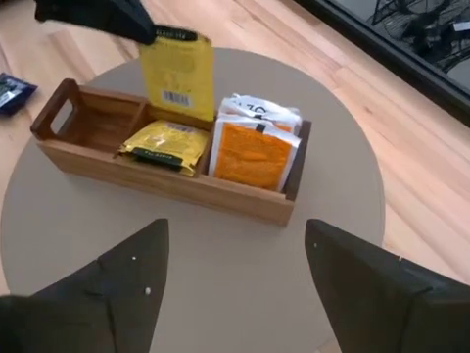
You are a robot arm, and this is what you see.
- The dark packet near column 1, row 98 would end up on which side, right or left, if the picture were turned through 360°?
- Left
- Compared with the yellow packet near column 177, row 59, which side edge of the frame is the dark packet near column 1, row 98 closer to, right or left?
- Left
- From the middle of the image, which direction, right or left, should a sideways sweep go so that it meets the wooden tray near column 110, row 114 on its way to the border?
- Left
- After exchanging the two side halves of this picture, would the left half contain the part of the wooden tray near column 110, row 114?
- No
